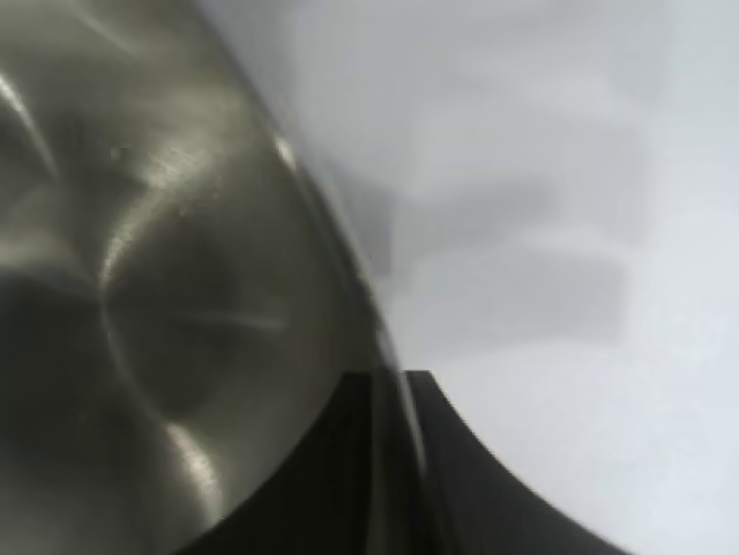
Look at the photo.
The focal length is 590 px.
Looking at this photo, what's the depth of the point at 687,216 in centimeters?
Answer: Approximately 17.0cm.
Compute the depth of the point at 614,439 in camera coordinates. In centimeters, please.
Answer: Approximately 18.6cm.
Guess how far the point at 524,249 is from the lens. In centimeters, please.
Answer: Close to 18.0cm.
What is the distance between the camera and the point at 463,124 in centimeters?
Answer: Close to 17.6cm.
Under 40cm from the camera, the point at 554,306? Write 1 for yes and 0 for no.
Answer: 1
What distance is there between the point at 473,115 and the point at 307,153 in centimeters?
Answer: My estimate is 5.2cm.
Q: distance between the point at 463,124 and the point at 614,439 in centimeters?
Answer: Best guess: 10.8cm.
